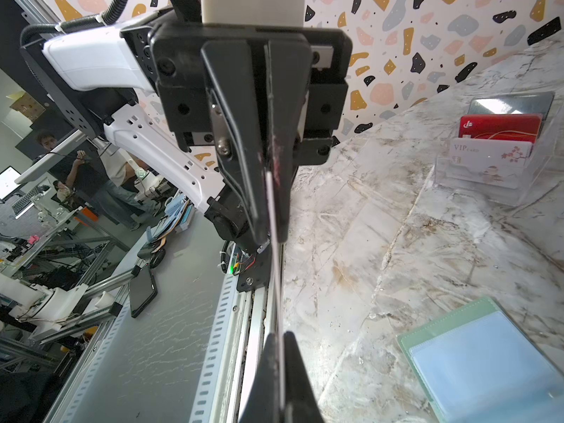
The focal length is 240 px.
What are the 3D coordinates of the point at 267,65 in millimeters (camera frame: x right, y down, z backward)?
(-6, -61, -105)

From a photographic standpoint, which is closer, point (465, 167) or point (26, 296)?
point (465, 167)

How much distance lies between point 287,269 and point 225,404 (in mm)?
202

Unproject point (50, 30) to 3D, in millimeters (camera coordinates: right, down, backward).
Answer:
(-280, -206, -283)

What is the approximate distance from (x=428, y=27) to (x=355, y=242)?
1.612 ft

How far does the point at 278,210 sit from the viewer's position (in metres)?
0.08

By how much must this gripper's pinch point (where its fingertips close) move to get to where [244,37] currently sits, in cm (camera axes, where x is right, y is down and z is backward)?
(-1.6, -12.5, -1.5)

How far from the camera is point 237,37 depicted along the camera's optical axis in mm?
108

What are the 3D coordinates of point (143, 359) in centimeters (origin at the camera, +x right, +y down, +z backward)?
(-27.7, 27.7, -47.6)

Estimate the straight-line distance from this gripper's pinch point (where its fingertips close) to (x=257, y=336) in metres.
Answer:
0.31

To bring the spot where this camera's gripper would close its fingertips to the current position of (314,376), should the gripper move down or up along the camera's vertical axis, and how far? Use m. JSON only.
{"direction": "down", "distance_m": 0.141}

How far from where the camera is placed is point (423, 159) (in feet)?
1.41

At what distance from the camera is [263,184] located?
84mm

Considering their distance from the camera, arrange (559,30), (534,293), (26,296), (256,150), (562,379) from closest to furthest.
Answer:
(256,150), (562,379), (534,293), (559,30), (26,296)

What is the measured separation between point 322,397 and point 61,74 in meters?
0.48

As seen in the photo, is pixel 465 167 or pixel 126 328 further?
pixel 126 328

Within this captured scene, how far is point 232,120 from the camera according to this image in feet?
0.30

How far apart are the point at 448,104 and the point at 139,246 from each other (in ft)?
3.47

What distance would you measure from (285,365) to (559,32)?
29.45 inches

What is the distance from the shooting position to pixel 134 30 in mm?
212

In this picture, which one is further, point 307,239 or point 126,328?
point 126,328

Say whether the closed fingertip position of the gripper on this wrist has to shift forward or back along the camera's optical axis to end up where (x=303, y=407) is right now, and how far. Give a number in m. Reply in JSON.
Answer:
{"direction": "back", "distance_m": 0.034}

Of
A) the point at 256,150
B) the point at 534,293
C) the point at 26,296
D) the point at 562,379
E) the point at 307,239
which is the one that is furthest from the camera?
the point at 26,296

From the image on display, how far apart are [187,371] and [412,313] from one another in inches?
14.27

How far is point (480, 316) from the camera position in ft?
0.80

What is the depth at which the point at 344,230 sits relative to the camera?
421 mm

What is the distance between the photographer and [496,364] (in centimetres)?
21.5
